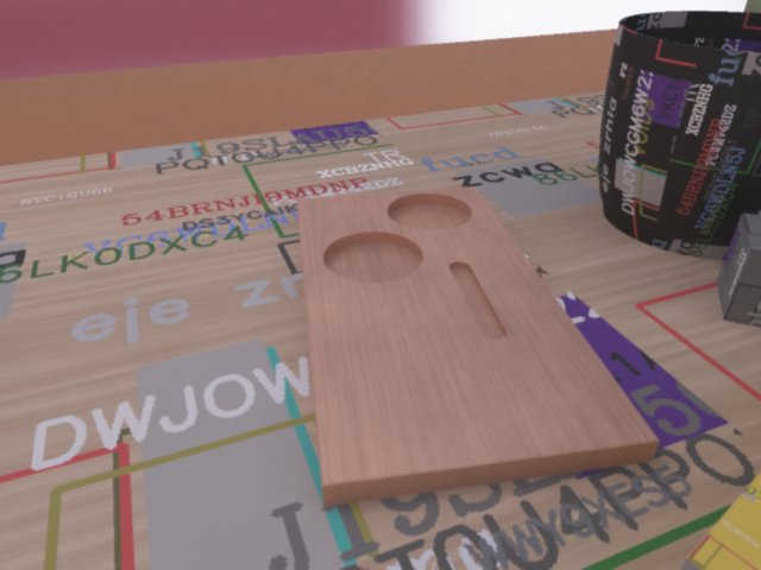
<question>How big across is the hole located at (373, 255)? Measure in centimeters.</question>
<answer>About 5.1 cm</answer>
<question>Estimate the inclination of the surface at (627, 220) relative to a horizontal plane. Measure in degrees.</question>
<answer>About 74 deg</answer>
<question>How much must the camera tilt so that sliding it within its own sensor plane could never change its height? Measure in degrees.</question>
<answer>About 57 deg</answer>
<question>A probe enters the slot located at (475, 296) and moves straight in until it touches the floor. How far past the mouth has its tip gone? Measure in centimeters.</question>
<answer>About 0.4 cm</answer>
